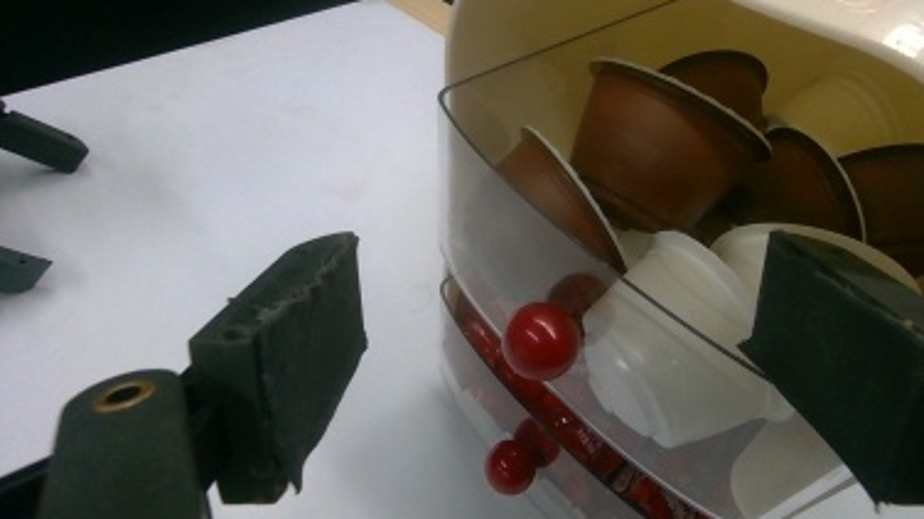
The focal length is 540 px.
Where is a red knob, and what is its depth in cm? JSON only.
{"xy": [541, 340], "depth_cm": 11.2}
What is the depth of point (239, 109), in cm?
39.1
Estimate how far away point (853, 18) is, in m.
0.075
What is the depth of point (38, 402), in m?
0.232
